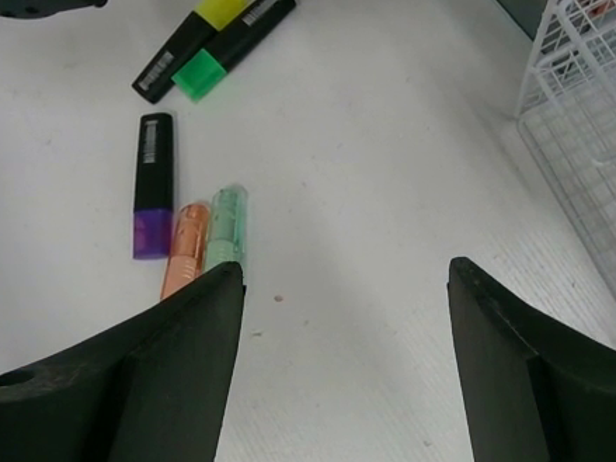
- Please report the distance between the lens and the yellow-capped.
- 16.1 inches
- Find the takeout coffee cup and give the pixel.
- no takeout coffee cup visible
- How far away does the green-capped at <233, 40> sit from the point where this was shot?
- 15.7 inches
